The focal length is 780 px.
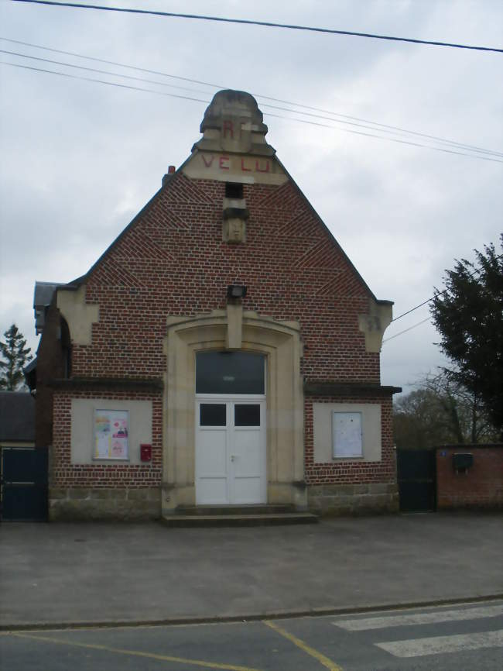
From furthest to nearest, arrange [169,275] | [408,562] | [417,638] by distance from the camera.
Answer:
[169,275], [408,562], [417,638]

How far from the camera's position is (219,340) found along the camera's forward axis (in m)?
16.8

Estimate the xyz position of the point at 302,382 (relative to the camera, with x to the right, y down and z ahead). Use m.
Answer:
(1.10, 1.01, 16.98)

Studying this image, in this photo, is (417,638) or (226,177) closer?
(417,638)

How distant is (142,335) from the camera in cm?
1628

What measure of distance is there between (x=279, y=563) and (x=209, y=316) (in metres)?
6.36

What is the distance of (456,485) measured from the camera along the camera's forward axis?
18.1 m

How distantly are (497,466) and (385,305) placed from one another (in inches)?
182

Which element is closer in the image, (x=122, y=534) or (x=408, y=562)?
(x=408, y=562)

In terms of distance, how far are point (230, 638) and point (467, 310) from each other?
18.8 metres

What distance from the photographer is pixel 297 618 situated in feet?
28.8

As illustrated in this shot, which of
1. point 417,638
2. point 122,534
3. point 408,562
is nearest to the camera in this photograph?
point 417,638

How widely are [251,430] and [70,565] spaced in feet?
20.9

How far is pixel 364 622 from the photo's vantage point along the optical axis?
852 cm

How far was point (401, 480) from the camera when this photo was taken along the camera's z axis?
17859 mm

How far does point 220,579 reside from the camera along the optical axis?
10.6 meters

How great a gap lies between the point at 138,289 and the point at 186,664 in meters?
10.6

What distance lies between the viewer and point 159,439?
16.0 meters

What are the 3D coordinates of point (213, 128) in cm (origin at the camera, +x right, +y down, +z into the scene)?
(-84, -454, 1720)

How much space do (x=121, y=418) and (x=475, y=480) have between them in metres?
8.35

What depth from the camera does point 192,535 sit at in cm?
1434

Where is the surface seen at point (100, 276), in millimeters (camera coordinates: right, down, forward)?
(-3117, -1226, 16234)

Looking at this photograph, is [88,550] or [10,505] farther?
[10,505]
